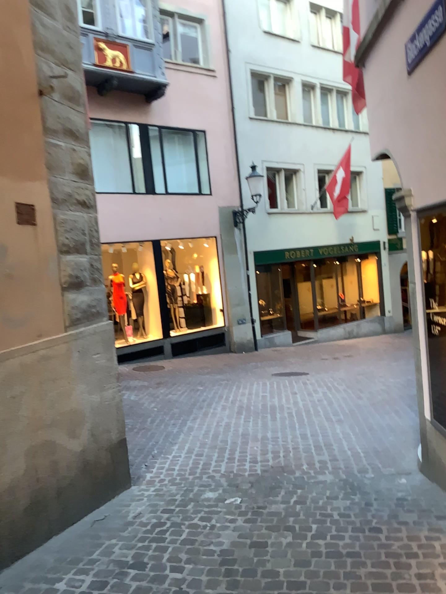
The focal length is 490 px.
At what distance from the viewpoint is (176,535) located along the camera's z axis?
122 inches

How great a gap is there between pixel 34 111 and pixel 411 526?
351 centimetres

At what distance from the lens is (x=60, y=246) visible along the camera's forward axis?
346 centimetres

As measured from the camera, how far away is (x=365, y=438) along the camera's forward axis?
4.82 m

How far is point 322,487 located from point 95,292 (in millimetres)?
2283

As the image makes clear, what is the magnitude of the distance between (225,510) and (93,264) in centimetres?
206

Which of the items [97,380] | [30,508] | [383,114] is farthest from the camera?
[383,114]

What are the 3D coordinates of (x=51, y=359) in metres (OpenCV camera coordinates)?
(-1.13, 0.46, 3.28)

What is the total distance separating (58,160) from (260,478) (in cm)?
289

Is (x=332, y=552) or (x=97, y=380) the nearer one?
(x=332, y=552)

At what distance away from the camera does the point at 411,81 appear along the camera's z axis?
3.33 m

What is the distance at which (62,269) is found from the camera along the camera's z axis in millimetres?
3482

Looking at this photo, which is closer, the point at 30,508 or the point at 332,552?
the point at 332,552

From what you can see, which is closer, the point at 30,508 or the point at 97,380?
the point at 30,508

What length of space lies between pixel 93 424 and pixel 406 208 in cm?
284

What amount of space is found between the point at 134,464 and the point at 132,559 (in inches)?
67.7

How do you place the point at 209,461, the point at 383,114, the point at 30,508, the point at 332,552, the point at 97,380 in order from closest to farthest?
the point at 332,552 → the point at 30,508 → the point at 97,380 → the point at 383,114 → the point at 209,461

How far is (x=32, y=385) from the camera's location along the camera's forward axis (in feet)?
10.1

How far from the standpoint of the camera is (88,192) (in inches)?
151

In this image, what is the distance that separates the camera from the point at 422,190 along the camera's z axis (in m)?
3.44

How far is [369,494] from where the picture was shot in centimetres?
353

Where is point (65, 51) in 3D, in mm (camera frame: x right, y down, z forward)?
(-1168, -1784, 3674)

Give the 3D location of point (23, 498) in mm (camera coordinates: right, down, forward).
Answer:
(-1180, 1239, 2932)
